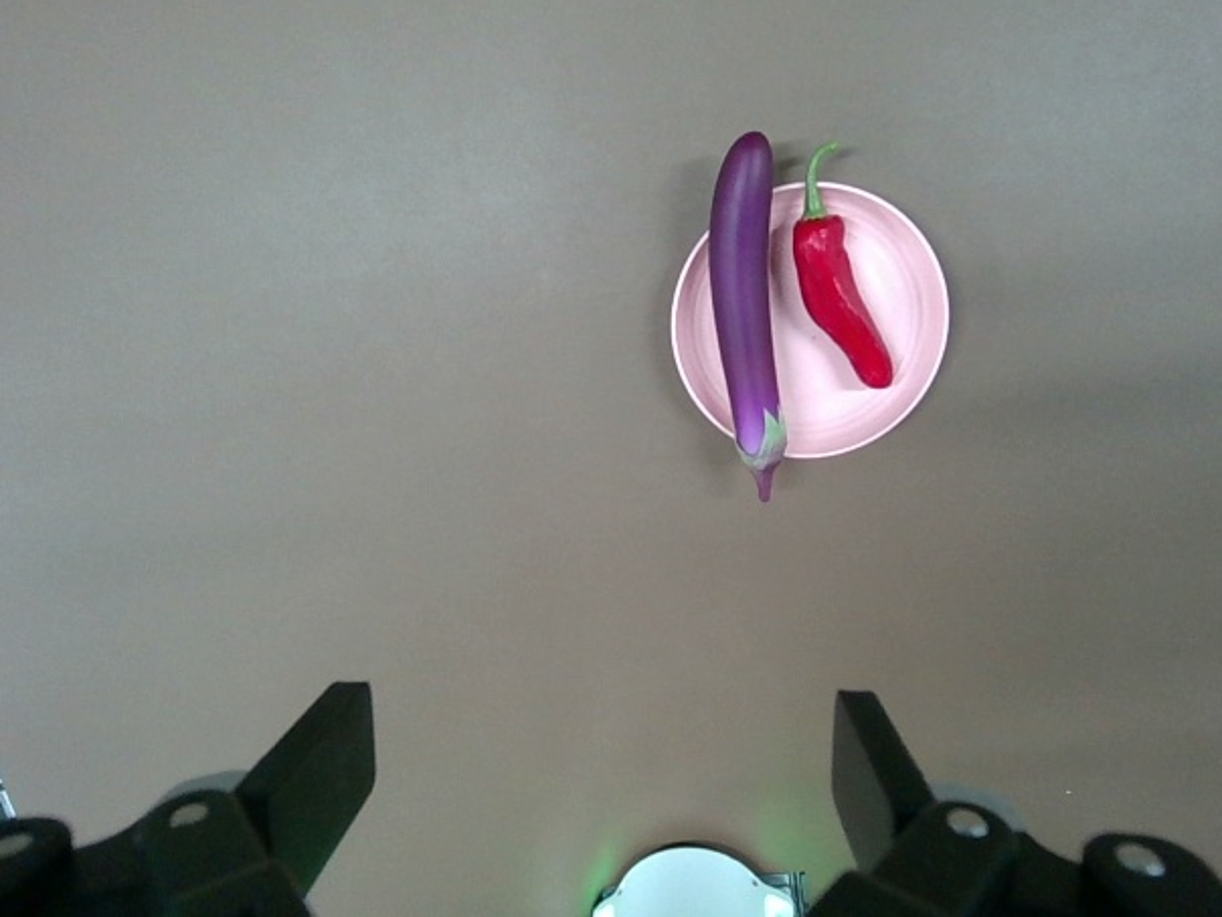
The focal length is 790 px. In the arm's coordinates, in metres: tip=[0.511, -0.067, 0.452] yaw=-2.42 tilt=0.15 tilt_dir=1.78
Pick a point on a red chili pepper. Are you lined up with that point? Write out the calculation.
Red chili pepper: at (834, 300)
Going straight down, the gripper lands at: (683, 391)
Gap right in the image ≈ 0.109 m
Gap up in the image ≈ 0.069 m
Image right, in the arm's axes = (cos(yaw), sin(yaw)) = (cos(-2.42), sin(-2.42)) = (-0.751, -0.661)
Image up, in the arm's axes = (-sin(yaw), cos(yaw)) = (0.661, -0.751)
Move = gap right · image right + gap up · image up = 0.109 · (-0.751, -0.661) + 0.069 · (0.661, -0.751) = (-0.036, -0.124) m
Target = tip + move = (0.511, -0.067) + (-0.036, -0.124) = (0.475, -0.191) m
Distance to move = √((-0.036)² + (-0.124)²) = 0.129 m
Lined up (within 0.02 m)? 0.129 ≥ 0.02, so no
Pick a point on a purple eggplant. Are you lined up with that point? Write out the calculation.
Purple eggplant: at (743, 187)
Going straight down, the gripper lands at: (683, 391)
Gap right in the image ≈ 0.044 m
Gap up in the image ≈ 0.144 m
Image right, in the arm's axes = (cos(yaw), sin(yaw)) = (cos(-2.42), sin(-2.42)) = (-0.751, -0.661)
Image up, in the arm's axes = (-sin(yaw), cos(yaw)) = (0.661, -0.751)
Move = gap right · image right + gap up · image up = 0.044 · (-0.751, -0.661) + 0.144 · (0.661, -0.751) = (0.062, -0.137) m
Target = tip + move = (0.511, -0.067) + (0.062, -0.137) = (0.573, -0.204) m
Distance to move = √(0.062² + (-0.137)²) = 0.150 m
Lined up (within 0.02 m)? 0.150 ≥ 0.02, so no
